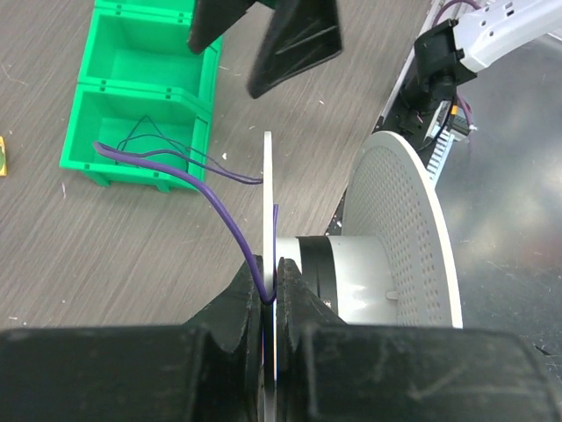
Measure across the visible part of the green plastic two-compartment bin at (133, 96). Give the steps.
Physical size ≈ 18.4 cm
Edges: (78, 82), (213, 103)
Apparent size = √((213 - 78)² + (103 - 82)²) = 137 px
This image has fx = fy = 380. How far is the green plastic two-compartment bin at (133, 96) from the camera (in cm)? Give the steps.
Depth = focal length · physical size / apparent size = 380 · 18.4 / 137 = 51.0 cm
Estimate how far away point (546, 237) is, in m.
0.62
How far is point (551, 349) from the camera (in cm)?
57.9
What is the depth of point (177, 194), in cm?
57.3
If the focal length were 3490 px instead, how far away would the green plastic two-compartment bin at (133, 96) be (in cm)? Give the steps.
Depth = focal length · physical size / apparent size = 3490 · 18.4 / 137 = 468.7 cm
